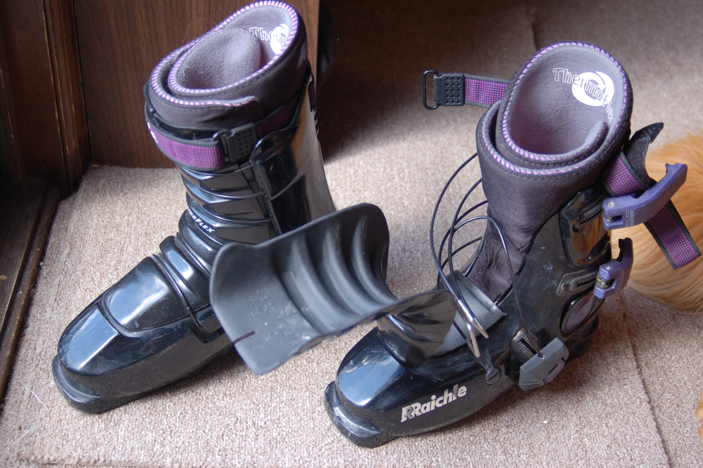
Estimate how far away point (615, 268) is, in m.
1.004
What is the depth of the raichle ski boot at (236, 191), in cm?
95.5
